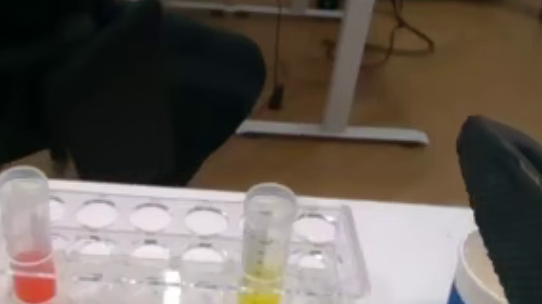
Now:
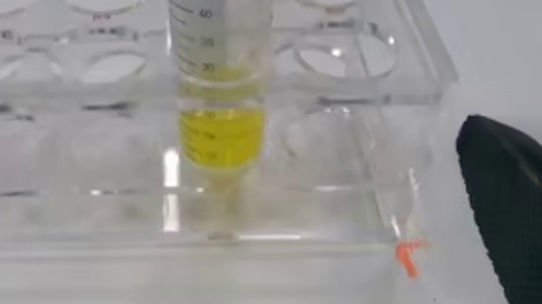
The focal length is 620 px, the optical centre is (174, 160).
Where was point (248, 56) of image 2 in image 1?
[277, 268]
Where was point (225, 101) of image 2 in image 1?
[263, 288]
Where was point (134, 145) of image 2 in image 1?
[206, 299]
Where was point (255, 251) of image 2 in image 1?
out of view
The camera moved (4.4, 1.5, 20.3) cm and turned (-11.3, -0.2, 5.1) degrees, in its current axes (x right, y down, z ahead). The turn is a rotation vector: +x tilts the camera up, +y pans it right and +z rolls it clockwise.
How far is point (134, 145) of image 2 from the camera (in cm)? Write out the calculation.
Same point in image 1: (206, 299)
Lens distortion: small
With the camera's turn undone = (206, 299) rotated by (11.3, 0.2, -5.1) degrees = (214, 171)
Parallax in x = 214 - 134 = 80 px
Pixels from centre = 214 - 174 = 40 px
Depth = (focal length * move right - pixels from centre * move ahead) / parallax = (620 * 4.4 - 40 * 20.3) / 80 = (2728 - 812) / 80 = 1916 / 80 = 23.9 cm
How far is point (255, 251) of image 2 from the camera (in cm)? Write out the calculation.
Same point in image 1: out of view, so can't triangulate
Depth by eye ≈ 21.6 cm
